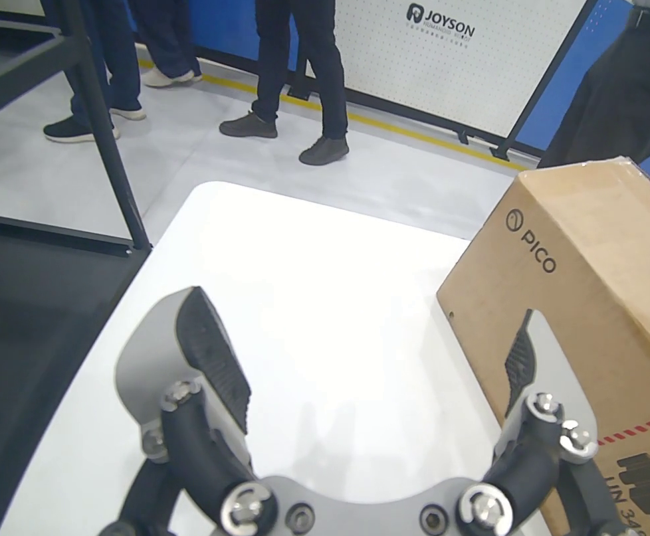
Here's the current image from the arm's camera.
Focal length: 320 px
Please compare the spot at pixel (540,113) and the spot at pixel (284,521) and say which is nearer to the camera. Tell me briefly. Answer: The spot at pixel (284,521) is in front.
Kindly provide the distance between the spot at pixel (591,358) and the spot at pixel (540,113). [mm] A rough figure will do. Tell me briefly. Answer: approx 2508 mm
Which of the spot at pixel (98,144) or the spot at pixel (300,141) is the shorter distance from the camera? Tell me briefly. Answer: The spot at pixel (98,144), by the look of it.
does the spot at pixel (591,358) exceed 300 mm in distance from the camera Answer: No.
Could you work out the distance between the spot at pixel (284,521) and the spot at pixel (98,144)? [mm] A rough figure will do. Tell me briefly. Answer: I'd say 573 mm.
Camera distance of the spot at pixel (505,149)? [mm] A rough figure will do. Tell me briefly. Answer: The camera is 2204 mm from the spot at pixel (505,149).
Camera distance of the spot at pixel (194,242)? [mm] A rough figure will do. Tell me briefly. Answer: 359 mm.
